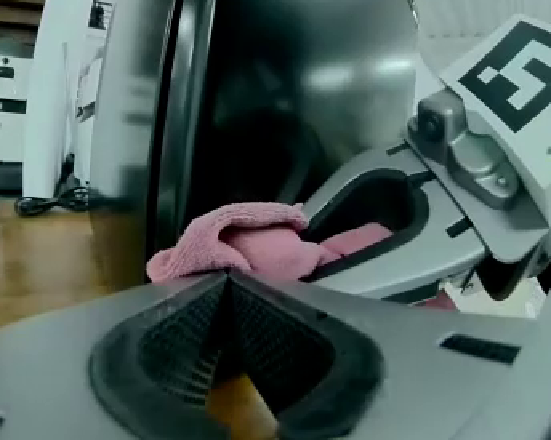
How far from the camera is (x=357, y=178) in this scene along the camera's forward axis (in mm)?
170

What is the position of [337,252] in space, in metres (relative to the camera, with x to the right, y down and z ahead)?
(0.037, 0.020, 0.153)

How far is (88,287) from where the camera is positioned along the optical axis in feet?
0.812

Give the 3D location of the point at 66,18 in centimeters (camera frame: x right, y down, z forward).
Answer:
(-96.9, -90.5, 59.2)

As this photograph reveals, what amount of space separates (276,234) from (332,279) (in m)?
0.039

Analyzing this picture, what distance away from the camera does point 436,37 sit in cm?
286.2

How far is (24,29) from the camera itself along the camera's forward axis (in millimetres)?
1066

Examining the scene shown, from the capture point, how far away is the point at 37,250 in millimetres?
265

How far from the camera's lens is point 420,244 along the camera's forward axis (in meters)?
0.123

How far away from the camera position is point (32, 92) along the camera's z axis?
1.960 feet

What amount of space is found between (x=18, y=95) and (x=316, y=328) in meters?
1.989

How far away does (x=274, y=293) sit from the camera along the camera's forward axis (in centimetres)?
9.6

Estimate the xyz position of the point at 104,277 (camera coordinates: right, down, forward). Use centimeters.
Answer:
(-21.4, 8.8, 27.2)

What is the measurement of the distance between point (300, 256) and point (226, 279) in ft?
0.146

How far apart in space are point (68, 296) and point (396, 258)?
31.4 centimetres

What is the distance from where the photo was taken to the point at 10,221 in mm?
295

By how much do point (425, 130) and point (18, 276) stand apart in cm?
43.3

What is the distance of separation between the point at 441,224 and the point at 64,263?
40.5cm
